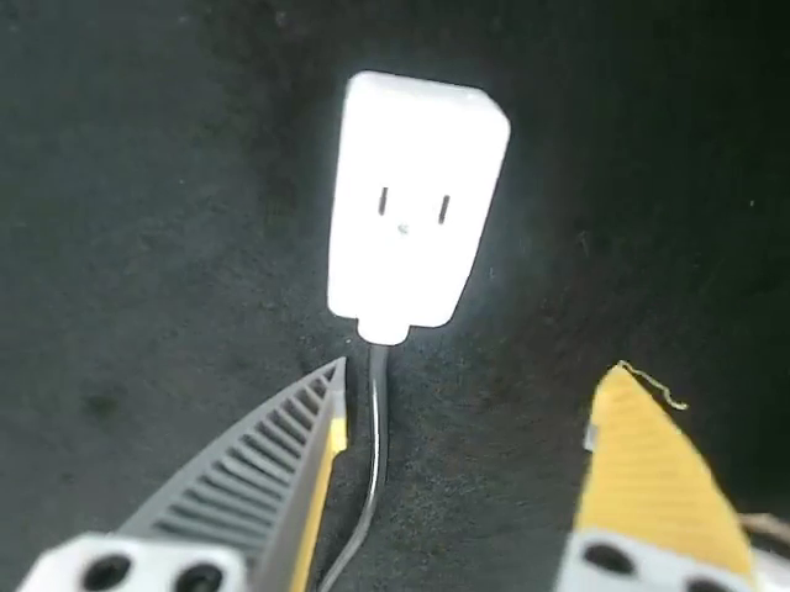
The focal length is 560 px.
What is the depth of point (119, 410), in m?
0.16
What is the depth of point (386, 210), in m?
0.11
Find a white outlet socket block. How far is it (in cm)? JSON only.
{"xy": [424, 142], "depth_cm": 10.5}
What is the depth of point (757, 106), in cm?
12.5
